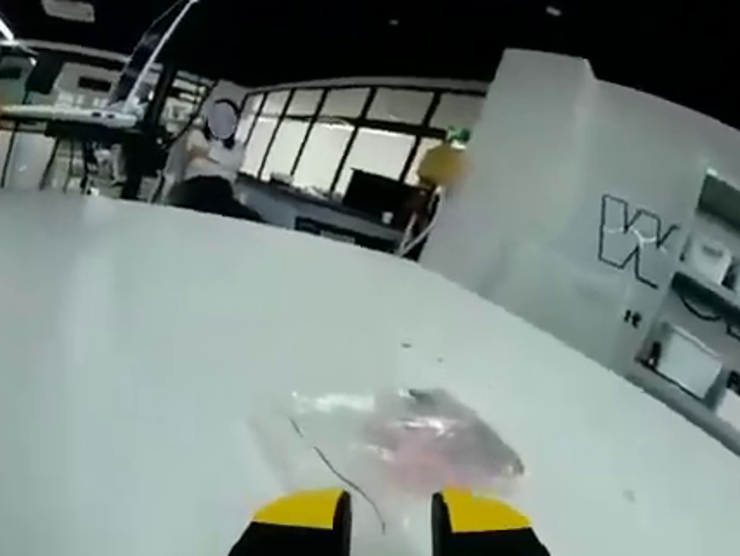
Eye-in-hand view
depth at point 519,89:
2.4 m
distance from camera to point 309,139:
4.9 m
depth reading for point 515,232:
2.4 m
point 160,106 observed depth:
0.6 m
farther from viewpoint point 151,58 vs point 304,151:
Point 304,151
